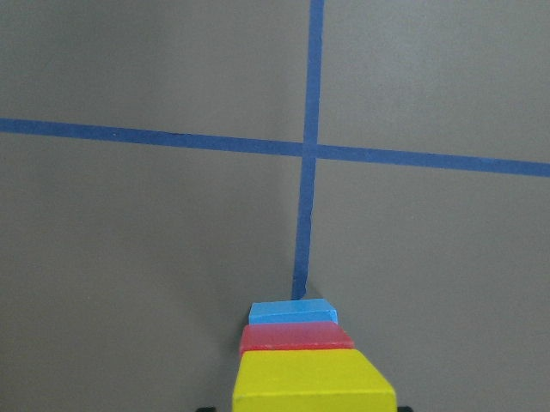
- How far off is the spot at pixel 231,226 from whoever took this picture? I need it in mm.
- The spot at pixel 231,226 sits about 273 millimeters away.
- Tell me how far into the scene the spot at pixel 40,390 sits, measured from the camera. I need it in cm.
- 26.0 centimeters.
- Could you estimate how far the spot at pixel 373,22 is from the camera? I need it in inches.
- 11.4 inches, roughly.
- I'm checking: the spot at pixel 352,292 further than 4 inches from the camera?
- yes
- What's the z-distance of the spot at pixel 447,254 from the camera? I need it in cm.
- I'd estimate 27.4 centimeters.
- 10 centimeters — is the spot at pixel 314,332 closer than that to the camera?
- no
